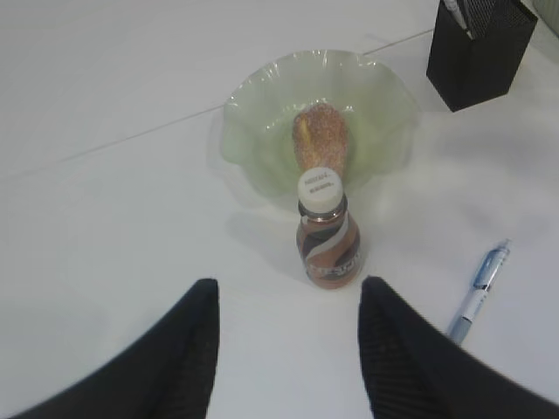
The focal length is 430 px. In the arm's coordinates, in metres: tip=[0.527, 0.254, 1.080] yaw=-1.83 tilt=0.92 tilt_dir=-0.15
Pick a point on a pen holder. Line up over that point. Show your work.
Pen holder: at (470, 72)
Going straight down, the gripper lands at: (332, 412)
Gap right in the image ≈ 0.168 m
Gap up in the image ≈ 0.323 m
Image right, in the arm's axes = (cos(yaw), sin(yaw)) = (cos(-1.83), sin(-1.83)) = (-0.256, -0.967)
Image up, in the arm's axes = (-sin(yaw), cos(yaw)) = (0.967, -0.256)
Move = gap right · image right + gap up · image up = 0.168 · (-0.256, -0.967) + 0.323 · (0.967, -0.256) = (0.269, -0.245) m
Goal = tip + move = (0.527, 0.254) + (0.269, -0.245) = (0.796, 0.009) m
Distance to move = √(0.269² + (-0.245)²) = 0.364 m
Lined up already (within 0.02 m)? 0.364 ≥ 0.02, so no
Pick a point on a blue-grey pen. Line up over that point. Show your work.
Blue-grey pen: at (486, 277)
Going straight down, the gripper lands at: (332, 412)
Gap right in the image ≈ 0.151 m
Gap up in the image ≈ 0.113 m
Image right, in the arm's axes = (cos(yaw), sin(yaw)) = (cos(-1.83), sin(-1.83)) = (-0.256, -0.967)
Image up, in the arm's axes = (-sin(yaw), cos(yaw)) = (0.967, -0.256)
Move = gap right · image right + gap up · image up = 0.151 · (-0.256, -0.967) + 0.113 · (0.967, -0.256) = (0.071, -0.175) m
Goal = tip + move = (0.527, 0.254) + (0.071, -0.175) = (0.598, 0.079) m
Distance to move = √(0.071² + (-0.175)²) = 0.189 m
Lined up already (within 0.02 m)? 0.189 ≥ 0.02, so no
